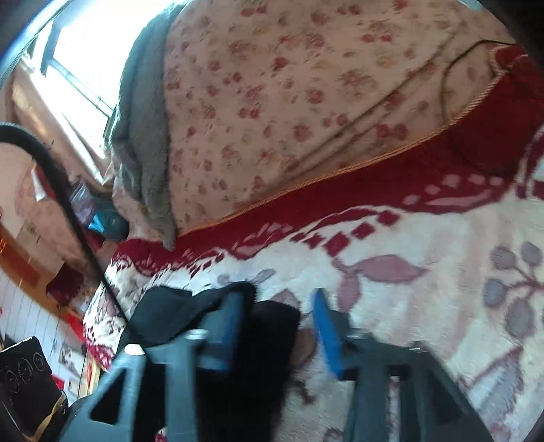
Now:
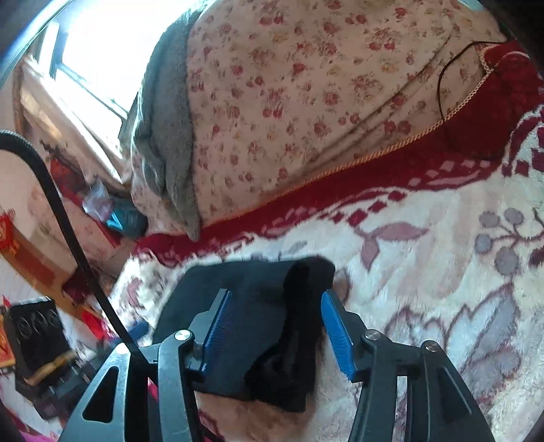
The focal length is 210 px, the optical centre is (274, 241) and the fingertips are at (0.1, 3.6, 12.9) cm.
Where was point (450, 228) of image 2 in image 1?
[454, 268]
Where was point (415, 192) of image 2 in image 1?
[411, 214]
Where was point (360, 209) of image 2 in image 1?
[342, 232]
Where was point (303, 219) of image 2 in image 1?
[276, 238]
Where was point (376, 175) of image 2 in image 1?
[365, 188]
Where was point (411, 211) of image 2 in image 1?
[406, 240]
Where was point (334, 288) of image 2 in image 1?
[300, 337]
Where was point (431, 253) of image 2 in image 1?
[428, 303]
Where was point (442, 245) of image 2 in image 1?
[442, 292]
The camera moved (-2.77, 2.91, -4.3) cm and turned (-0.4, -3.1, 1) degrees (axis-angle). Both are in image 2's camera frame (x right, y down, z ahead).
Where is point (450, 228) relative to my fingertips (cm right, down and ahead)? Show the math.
Same point in image 1: (454, 268)
Lens distortion: too large to triangulate
Depth by eye ≈ 14.4 cm
Right of the camera ≈ 16.5 cm
Down from the camera ≈ -1.2 cm
From the fingertips = (right, down, depth) − fingertips = (16.5, -1.2, 14.4) − (0.1, 3.6, 12.9) = (16.4, -4.8, 1.5) cm
Would the fingertips close on that exact spot? no
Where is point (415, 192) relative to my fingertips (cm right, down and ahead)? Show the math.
Same point in image 1: (411, 214)
Lens distortion: too large to triangulate
Depth by eye ≈ 20.6 cm
Right of the camera ≈ 17.0 cm
Down from the camera ≈ -5.9 cm
From the fingertips = (right, down, depth) − fingertips = (17.0, -5.9, 20.6) − (0.1, 3.6, 12.9) = (16.9, -9.5, 7.7) cm
Would the fingertips close on that exact spot? no
